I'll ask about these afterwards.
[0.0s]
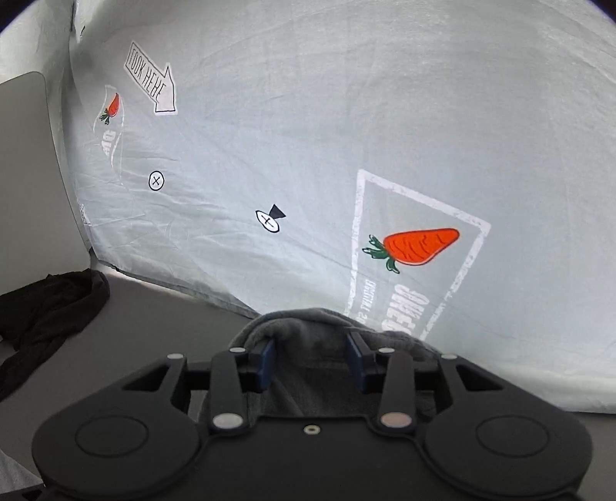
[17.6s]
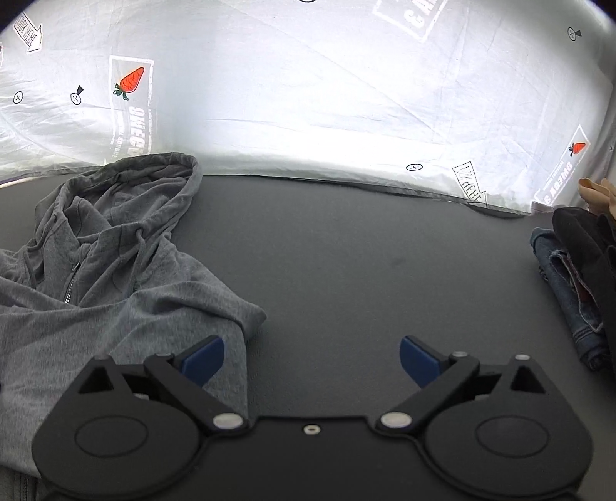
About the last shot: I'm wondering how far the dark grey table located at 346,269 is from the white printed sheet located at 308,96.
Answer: Looks like 23.1 centimeters.
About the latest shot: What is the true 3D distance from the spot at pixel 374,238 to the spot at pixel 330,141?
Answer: About 16.1 centimeters, straight-line.
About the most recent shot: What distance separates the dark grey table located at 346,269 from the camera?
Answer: It's 28.9 centimeters away.
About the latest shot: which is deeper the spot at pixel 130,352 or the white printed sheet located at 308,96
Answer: The white printed sheet located at 308,96.
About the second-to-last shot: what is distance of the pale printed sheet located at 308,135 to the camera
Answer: 16.4 centimeters from the camera.
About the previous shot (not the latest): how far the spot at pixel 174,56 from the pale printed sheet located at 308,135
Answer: Close to 16.9 centimeters.
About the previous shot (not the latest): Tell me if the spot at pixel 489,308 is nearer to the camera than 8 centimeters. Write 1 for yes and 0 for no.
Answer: 0
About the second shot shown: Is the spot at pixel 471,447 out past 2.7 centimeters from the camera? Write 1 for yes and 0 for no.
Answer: 1
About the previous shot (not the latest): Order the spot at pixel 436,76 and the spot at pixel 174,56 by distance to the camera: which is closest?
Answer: Looks like the spot at pixel 436,76.
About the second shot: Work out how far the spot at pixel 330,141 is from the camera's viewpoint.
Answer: Somewhere near 38.8 centimeters.
